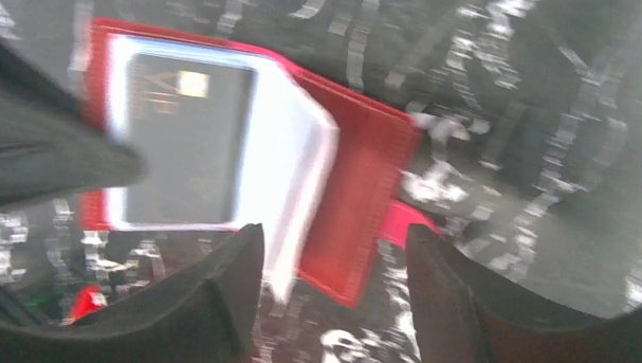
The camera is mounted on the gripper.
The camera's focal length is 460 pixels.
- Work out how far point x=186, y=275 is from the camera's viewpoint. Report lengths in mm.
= 101
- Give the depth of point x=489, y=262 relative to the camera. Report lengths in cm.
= 19.4
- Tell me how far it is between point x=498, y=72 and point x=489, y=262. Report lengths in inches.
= 3.2
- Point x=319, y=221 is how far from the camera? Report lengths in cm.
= 23.0
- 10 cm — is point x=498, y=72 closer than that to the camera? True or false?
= False
